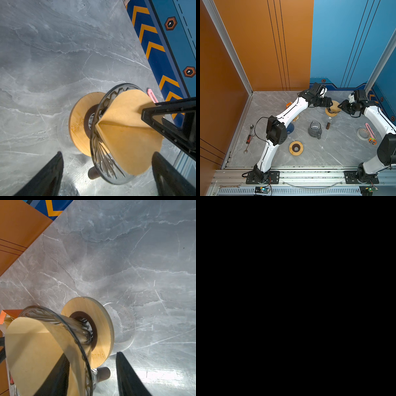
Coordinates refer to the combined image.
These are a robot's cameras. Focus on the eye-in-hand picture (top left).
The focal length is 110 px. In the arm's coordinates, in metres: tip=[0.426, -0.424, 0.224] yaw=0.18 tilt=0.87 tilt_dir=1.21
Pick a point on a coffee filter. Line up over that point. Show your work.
Coffee filter: at (125, 135)
Spot straight below the gripper: (97, 154)
Offset right in the image ≈ 0.061 m
Offset up in the image ≈ 0.012 m
Image right, in the arm's axes = (cos(yaw), sin(yaw)) = (cos(0.18), sin(0.18)) = (0.984, 0.179)
Image up, in the arm's axes = (-sin(yaw), cos(yaw)) = (-0.179, 0.984)
Move = offset right × image right + offset up × image up = 0.061 × (0.984, 0.179) + 0.012 × (-0.179, 0.984) = (0.058, 0.023) m
Goal = tip + move = (0.426, -0.424) + (0.058, 0.023) = (0.484, -0.401) m
Distance to move = √(0.058² + 0.023²) = 0.062 m
Lined up before moving (within 0.02 m)? 0.062 ≥ 0.02, so no
